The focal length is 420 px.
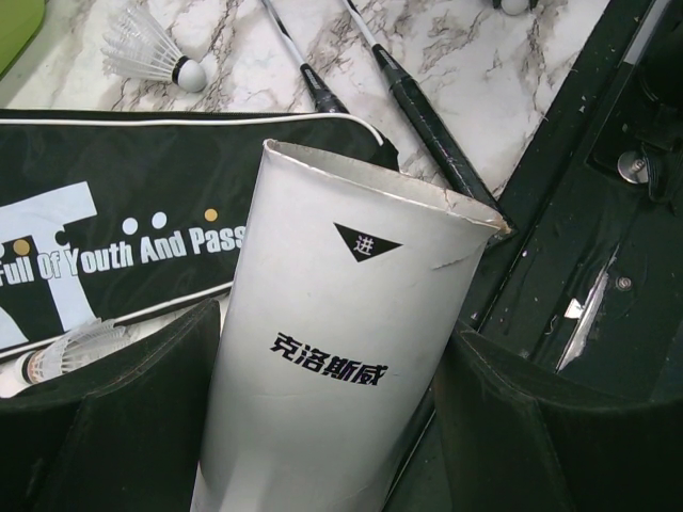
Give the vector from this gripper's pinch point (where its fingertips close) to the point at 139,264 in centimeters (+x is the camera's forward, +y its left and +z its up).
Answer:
(15.2, 14.2, 1.7)

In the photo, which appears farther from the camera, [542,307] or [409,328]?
[542,307]

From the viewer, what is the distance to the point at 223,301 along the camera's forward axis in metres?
0.329

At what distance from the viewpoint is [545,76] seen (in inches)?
14.49

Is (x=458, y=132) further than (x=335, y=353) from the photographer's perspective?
Yes

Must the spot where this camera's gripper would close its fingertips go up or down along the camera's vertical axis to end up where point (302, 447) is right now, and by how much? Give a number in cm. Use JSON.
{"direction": "down", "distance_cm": 2.4}

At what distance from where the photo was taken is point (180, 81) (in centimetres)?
36.8

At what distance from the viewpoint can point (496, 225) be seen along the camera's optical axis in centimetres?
9.7

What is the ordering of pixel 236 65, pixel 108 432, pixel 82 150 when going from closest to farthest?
pixel 108 432
pixel 82 150
pixel 236 65

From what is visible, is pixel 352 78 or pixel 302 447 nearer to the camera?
pixel 302 447

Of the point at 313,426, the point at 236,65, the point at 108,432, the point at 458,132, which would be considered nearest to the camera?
the point at 108,432

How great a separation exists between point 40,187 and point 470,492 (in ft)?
1.109

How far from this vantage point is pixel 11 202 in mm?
301

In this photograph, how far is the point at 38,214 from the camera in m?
0.302

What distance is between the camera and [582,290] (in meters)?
0.318

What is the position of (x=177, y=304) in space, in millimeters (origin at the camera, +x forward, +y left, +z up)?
(312, 125, -32)

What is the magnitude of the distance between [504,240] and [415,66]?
179 millimetres

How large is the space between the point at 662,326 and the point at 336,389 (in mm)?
318

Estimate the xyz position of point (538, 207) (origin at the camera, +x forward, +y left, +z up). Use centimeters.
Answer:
(34.2, -15.9, 4.4)

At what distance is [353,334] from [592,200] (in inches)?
12.74

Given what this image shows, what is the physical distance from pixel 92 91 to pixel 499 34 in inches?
15.21

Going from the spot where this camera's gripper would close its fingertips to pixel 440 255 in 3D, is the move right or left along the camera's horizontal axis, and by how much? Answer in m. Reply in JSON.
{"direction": "right", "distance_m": 0.027}

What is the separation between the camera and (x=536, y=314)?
316mm

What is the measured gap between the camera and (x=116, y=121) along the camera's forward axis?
0.296 metres

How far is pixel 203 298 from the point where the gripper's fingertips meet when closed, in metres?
0.190

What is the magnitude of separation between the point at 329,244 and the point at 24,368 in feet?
1.066

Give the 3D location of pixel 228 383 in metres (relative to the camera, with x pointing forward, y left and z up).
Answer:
(0.103, 0.029, -0.030)
